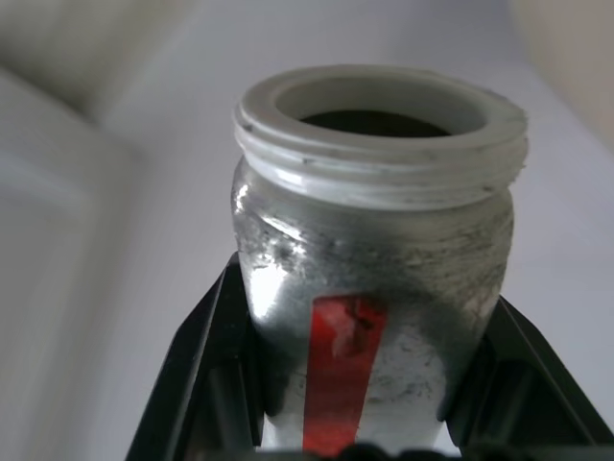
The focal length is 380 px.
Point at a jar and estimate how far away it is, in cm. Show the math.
Pixel: (338, 370)
Opposite edges: (239, 255), (505, 265)
Apparent size = √((505 − 239)² + (265 − 255)²) = 266 px
Actual size ≈ 4.3 cm
Distance = focal length × actual size / apparent size = 380 × 4.3 / 266 = 6.1 cm
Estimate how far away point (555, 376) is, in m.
0.06
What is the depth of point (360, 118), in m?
0.07
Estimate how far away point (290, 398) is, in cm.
6.8
